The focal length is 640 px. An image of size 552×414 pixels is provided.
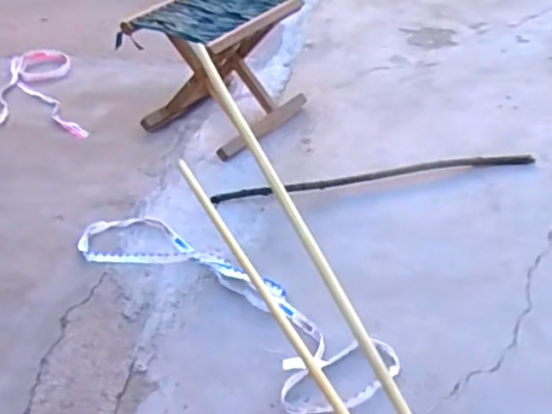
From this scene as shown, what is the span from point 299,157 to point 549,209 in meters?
0.49

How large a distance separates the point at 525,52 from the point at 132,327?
1.21 m

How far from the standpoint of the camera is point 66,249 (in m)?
1.17

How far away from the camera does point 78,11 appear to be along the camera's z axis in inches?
82.69

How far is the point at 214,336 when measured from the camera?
3.296 ft

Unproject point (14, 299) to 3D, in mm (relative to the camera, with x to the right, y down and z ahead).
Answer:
(-453, 159, 1090)

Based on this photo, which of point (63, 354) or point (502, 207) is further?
point (502, 207)

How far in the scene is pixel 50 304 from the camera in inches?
41.88

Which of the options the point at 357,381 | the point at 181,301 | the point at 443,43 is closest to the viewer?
the point at 357,381

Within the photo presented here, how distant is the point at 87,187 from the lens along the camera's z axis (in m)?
1.33

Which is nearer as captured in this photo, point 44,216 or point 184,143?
point 44,216

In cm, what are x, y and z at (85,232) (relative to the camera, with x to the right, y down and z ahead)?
(-36.0, 4.8, 119.5)

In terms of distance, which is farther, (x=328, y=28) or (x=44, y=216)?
(x=328, y=28)

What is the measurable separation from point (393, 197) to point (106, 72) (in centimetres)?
89.6

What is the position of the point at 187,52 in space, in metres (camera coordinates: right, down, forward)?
(-0.195, -0.339, 1.396)

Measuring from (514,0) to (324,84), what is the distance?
0.70 m

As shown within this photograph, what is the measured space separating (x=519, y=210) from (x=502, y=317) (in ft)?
0.88

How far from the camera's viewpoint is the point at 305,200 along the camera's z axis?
1.21 metres

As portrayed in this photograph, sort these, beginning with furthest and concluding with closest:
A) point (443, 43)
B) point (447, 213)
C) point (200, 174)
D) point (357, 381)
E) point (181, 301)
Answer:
point (443, 43)
point (200, 174)
point (447, 213)
point (181, 301)
point (357, 381)

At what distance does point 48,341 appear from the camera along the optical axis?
1003mm

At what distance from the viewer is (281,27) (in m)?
1.82

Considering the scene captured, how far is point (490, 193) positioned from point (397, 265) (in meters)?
0.29

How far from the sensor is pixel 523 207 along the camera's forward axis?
118.3cm
